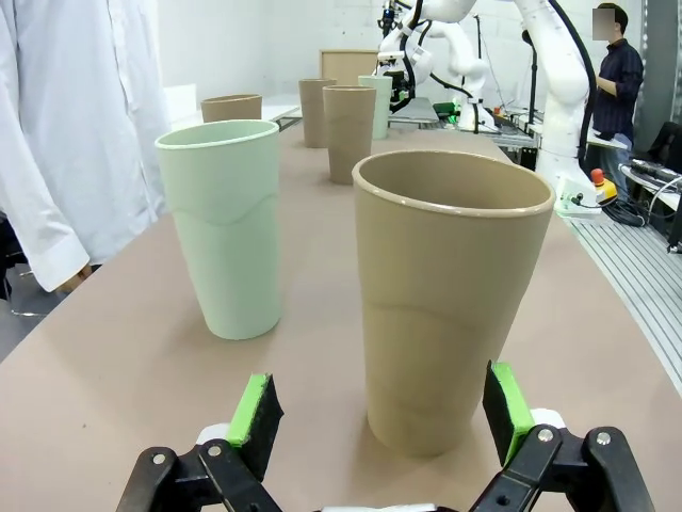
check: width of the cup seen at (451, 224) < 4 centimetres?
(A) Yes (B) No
B
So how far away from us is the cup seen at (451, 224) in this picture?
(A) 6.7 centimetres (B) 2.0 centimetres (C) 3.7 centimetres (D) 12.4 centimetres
D
